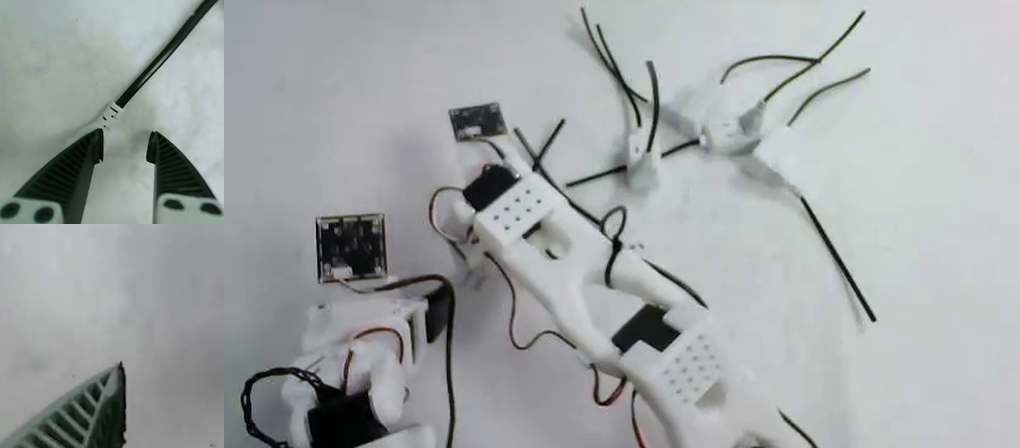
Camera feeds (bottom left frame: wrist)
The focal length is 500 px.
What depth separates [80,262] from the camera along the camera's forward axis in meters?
0.176

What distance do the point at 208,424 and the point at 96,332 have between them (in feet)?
0.155

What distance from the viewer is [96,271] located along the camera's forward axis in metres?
0.174

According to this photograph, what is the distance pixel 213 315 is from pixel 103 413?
0.065 metres

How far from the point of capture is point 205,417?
0.522 ft

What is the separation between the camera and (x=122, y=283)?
6.75 inches

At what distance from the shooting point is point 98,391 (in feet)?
0.395

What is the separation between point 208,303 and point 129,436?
50 millimetres

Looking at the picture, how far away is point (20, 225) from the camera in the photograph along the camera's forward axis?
0.601ft

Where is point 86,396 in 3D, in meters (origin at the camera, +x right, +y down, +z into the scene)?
(-0.006, 0.014, 0.116)

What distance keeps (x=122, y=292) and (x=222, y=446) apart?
5.9 cm

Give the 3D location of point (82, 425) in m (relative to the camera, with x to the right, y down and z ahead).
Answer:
(-0.006, 0.019, 0.110)

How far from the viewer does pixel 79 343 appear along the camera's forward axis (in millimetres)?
171

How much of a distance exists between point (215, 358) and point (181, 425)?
0.024m

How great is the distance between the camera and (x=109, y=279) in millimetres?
173

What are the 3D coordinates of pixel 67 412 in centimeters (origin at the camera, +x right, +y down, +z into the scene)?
(-0.9, 1.6, 11.2)

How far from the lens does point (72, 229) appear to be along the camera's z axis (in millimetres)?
179
